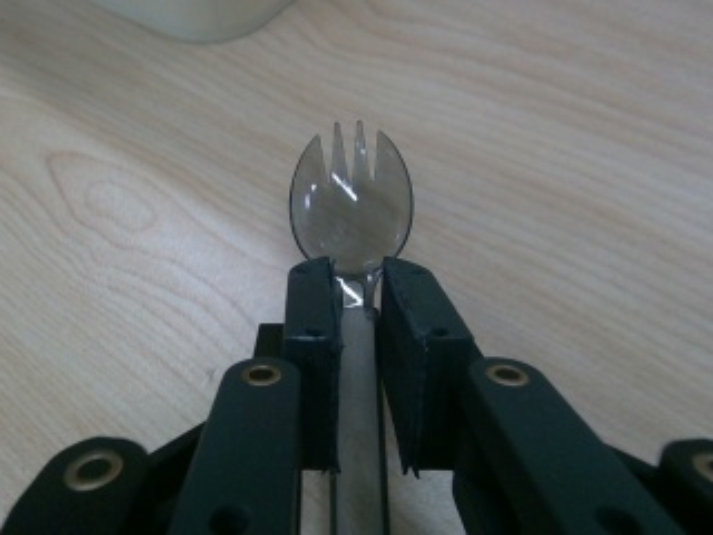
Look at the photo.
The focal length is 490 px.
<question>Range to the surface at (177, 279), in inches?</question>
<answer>5.0 inches</answer>
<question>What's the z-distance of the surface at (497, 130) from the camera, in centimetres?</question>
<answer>15.9 centimetres</answer>
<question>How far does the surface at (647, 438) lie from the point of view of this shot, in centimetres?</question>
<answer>11.5 centimetres</answer>
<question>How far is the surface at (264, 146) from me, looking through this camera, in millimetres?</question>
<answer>152 millimetres</answer>
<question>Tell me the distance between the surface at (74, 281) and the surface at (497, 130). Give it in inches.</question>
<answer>5.3 inches</answer>
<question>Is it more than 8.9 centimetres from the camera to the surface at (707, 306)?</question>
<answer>Yes</answer>
